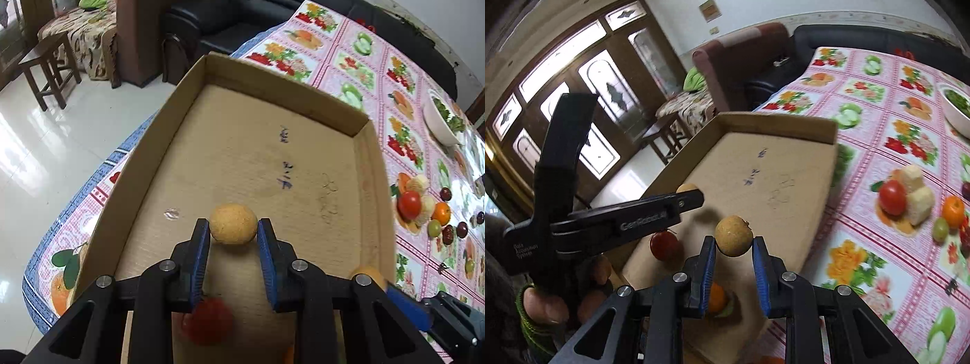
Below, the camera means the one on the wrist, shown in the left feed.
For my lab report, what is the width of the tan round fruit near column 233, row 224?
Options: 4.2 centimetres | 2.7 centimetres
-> 2.7 centimetres
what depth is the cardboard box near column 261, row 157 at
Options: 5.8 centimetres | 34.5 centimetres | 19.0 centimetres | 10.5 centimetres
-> 19.0 centimetres
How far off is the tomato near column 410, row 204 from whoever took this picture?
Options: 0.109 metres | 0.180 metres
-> 0.180 metres
